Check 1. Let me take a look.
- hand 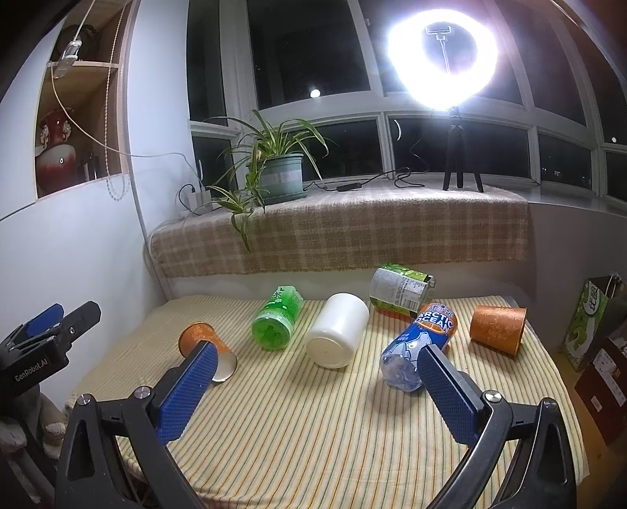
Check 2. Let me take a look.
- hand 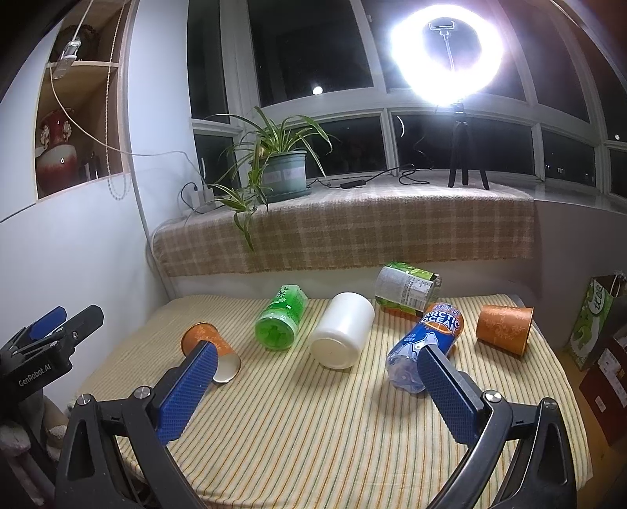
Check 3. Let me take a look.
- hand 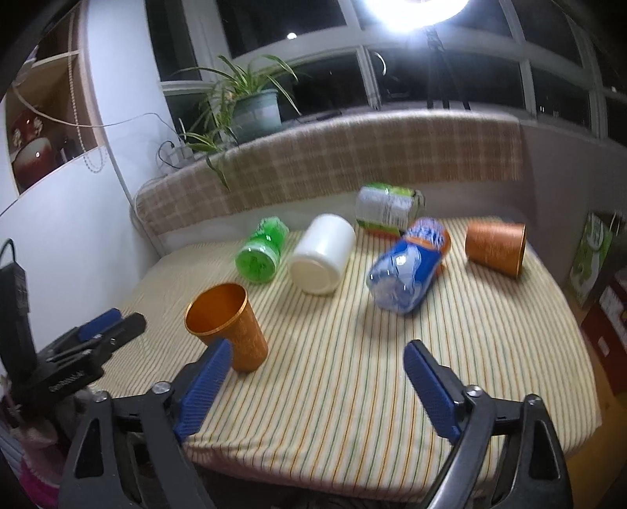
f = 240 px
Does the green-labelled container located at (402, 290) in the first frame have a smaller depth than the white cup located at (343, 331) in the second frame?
no
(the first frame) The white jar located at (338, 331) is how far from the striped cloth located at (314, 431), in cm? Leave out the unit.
13.1
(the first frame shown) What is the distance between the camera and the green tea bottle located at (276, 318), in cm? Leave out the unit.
35.7
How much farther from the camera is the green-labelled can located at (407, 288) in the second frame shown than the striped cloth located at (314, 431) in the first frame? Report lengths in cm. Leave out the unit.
13.4
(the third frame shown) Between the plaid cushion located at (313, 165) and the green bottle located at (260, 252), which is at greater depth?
plaid cushion
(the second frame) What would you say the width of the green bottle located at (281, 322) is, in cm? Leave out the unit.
6.1
